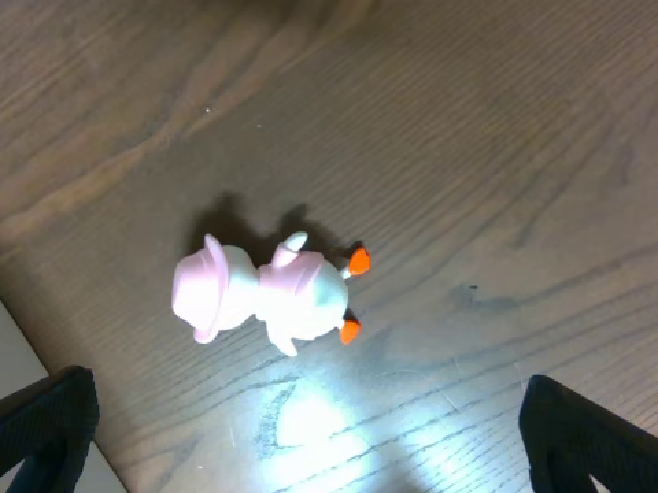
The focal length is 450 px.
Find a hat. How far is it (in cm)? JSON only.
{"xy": [200, 285], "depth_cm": 25.4}
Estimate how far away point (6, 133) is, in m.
0.298
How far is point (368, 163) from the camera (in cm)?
29.1
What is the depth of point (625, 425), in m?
0.070
